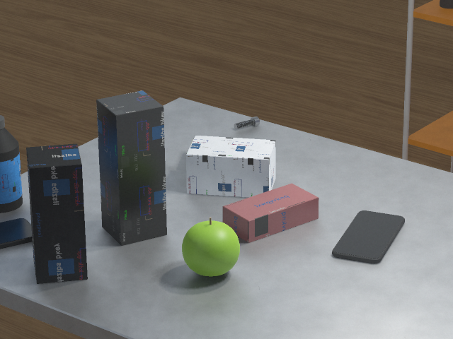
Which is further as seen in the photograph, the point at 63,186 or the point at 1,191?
the point at 1,191

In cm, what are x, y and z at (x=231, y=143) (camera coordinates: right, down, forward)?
(0.8, -4.0, 246.1)

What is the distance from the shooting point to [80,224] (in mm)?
2167

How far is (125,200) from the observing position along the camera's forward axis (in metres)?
2.27

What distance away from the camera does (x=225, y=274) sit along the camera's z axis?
2.21 m

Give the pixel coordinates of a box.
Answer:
[57, 212]

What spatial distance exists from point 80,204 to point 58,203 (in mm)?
30

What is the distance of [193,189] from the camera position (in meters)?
2.45

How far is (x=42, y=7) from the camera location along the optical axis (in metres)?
5.56

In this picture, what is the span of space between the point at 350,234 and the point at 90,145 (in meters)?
0.53

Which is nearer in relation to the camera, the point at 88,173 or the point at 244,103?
the point at 88,173

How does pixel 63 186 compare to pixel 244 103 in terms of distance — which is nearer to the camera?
pixel 63 186

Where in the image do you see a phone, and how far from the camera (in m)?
[369,236], 2.296 m

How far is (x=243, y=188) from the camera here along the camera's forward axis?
243.3 centimetres

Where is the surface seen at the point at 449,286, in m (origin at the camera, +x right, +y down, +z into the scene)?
(0.304, 0.160, 2.177)

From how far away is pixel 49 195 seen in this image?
214.1 cm

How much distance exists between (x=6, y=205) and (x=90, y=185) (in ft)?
0.49

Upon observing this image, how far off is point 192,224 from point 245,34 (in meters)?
2.98

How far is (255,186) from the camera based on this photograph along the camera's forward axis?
2.43m
